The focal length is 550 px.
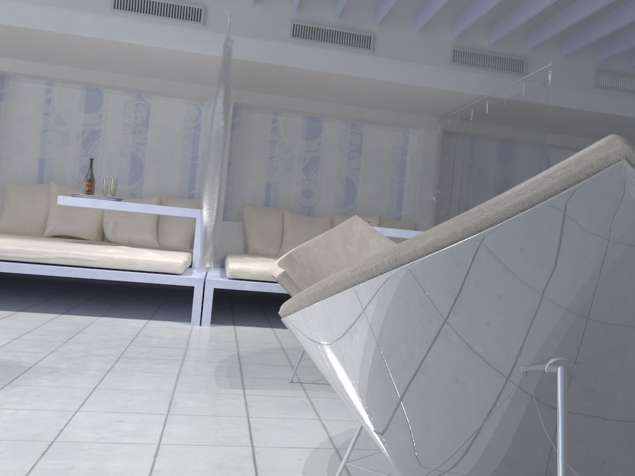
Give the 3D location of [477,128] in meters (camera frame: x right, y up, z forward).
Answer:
(1.42, 0.97, 4.86)

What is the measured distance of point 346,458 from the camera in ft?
4.27

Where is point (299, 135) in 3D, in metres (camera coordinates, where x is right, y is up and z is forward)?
(-0.18, 1.07, 5.75)

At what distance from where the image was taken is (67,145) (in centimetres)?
536

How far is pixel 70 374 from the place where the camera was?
6.97 feet

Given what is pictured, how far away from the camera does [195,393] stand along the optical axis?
202 cm

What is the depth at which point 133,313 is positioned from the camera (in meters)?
3.68

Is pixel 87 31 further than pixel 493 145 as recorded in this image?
No

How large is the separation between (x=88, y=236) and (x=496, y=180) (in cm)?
363

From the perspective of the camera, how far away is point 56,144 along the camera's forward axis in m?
5.34

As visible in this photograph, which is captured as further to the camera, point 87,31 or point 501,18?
point 501,18

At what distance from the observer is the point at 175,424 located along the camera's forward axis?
169cm

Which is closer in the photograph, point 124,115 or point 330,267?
point 330,267

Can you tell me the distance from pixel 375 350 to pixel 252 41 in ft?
13.4

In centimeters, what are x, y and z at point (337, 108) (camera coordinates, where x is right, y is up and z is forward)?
(21, 132, 561)

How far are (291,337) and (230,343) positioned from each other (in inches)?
18.7

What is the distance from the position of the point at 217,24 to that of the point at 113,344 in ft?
9.26

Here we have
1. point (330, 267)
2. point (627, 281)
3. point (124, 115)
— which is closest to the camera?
point (627, 281)

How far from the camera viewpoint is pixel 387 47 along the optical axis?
4.66 m

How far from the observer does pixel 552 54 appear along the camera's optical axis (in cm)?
493

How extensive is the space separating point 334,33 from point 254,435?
12.2 feet

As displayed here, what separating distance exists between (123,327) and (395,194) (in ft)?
11.6

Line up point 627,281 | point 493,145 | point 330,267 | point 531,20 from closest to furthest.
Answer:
point 627,281, point 330,267, point 493,145, point 531,20
